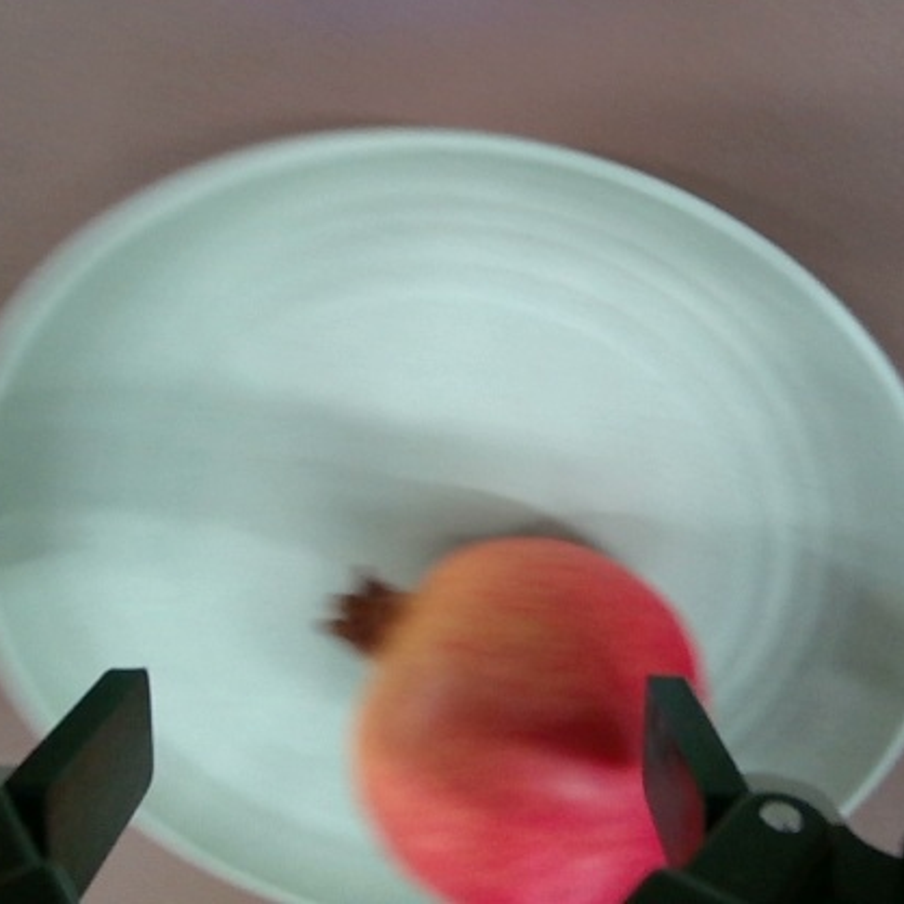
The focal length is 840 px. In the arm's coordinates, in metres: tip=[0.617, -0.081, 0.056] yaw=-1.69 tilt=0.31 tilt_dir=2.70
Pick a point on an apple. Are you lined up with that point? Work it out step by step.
Apple: pixel (517, 734)
Spot straight below the gripper: (404, 692)
Gap right in the picture ≈ 0.023 m
Gap up in the picture ≈ 0.003 m
Picture right, in the arm's axes = (cos(yaw), sin(yaw)) = (cos(-1.69), sin(-1.69)) = (-0.119, -0.993)
Picture up, in the arm's axes = (-sin(yaw), cos(yaw)) = (0.993, -0.119)
Move = gap right × picture right + gap up × picture up = 0.023 × (-0.119, -0.993) + 0.003 × (0.993, -0.119) = (0.000, -0.023) m
Goal = tip + move = (0.617, -0.081) + (0.000, -0.023) = (0.617, -0.104) m
Length of the move = √(0.000² + (-0.023)²) = 0.023 m
Lined up (within 0.02 m)? 0.023 ≥ 0.02, so no
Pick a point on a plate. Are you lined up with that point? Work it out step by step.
Plate: pixel (306, 344)
Spot straight below the gripper: (404, 692)
Gap right in the picture ≈ -0.029 m
Gap up in the picture ≈ 0.053 m
Picture right, in the arm's axes = (cos(yaw), sin(yaw)) = (cos(-1.69), sin(-1.69)) = (-0.119, -0.993)
Picture up, in the arm's axes = (-sin(yaw), cos(yaw)) = (0.993, -0.119)
Move = gap right × picture right + gap up × picture up = -0.029 × (-0.119, -0.993) + 0.053 × (0.993, -0.119) = (0.056, 0.022) m
Goal = tip + move = (0.617, -0.081) + (0.056, 0.022) = (0.673, -0.059) m
Length of the move = √(0.056² + 0.022²) = 0.060 m
Lined up (within 0.02 m)? 0.060 ≥ 0.02, so no
